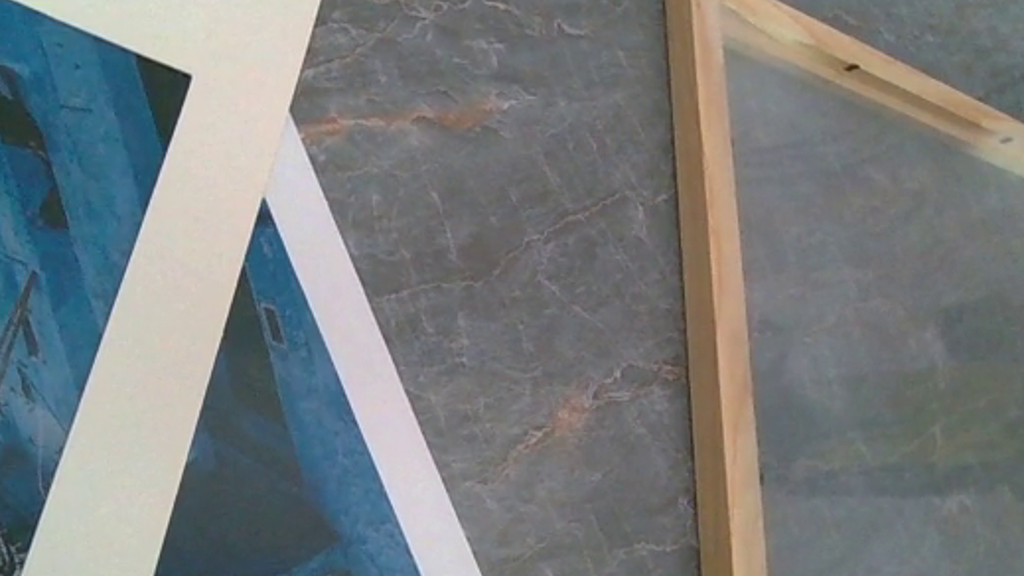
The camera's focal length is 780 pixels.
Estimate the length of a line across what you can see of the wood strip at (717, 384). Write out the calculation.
True span ~ 2.0 cm
Endpoints: (691, 386), (750, 382)
Span in the image = sqrt((750 - 691)**2 + (386 - 382)**2) = 59 px
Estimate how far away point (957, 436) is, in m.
0.346
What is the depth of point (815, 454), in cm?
29.5
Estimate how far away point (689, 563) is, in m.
0.251
